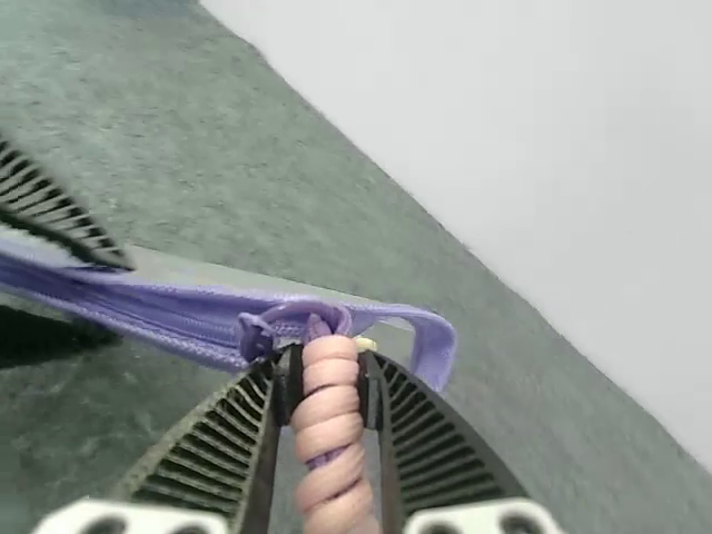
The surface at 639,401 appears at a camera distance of 55.6 cm.
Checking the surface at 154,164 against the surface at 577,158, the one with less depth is the surface at 154,164.
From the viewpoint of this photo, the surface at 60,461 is 24.3 cm away.
